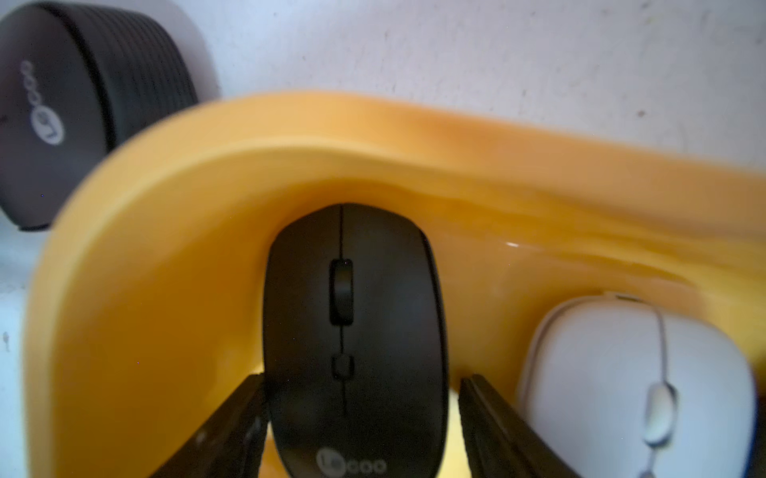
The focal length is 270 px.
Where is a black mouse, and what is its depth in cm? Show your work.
Position in the image: (357, 381)
Edges: (263, 340), (445, 340)
Apparent size = 445 − 263 = 182 px
Physical size ≈ 5.5 cm
Distance from the camera = focal length × physical size ÷ apparent size = 270 × 5.5 ÷ 182 = 8.2 cm
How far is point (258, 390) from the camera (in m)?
0.09
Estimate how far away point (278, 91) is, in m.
0.09
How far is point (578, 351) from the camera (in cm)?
7.3
